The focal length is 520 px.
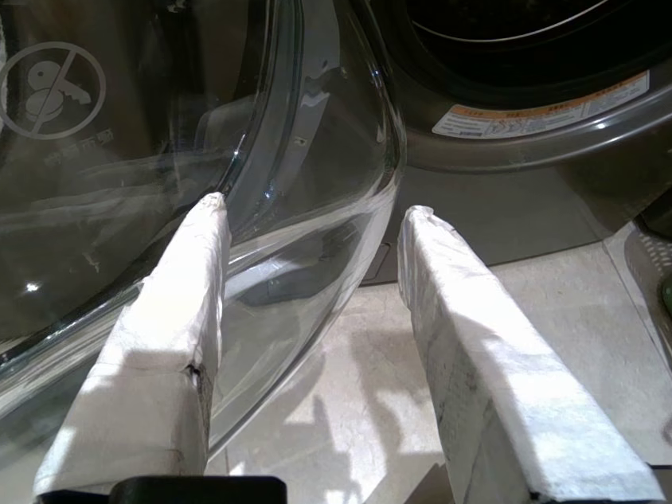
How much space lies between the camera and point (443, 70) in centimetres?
51.6

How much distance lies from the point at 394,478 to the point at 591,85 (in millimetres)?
533

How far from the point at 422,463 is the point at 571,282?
39.7 centimetres

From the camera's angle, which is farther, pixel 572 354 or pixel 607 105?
pixel 572 354

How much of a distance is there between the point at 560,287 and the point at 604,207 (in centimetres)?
15.5

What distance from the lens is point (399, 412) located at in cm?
75.7

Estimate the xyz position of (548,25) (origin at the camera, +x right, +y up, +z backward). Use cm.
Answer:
(23.6, 25.7, -62.6)

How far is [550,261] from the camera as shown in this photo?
0.917 meters

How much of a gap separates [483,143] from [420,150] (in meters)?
0.081

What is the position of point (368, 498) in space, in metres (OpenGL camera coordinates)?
(0.039, -0.326, -0.695)

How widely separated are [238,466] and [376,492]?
18.6 centimetres

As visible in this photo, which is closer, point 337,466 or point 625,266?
point 337,466

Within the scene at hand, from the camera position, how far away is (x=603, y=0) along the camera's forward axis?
627 mm

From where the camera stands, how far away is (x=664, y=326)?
88.6cm

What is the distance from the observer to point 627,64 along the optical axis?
587mm

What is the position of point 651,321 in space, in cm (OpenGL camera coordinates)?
(49.1, -10.9, -88.9)

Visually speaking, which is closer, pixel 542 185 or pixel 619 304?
pixel 542 185

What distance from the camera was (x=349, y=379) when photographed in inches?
30.27

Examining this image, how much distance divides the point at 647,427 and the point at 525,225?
1.111ft

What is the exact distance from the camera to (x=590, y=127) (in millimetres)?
625

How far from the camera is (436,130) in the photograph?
57.9cm
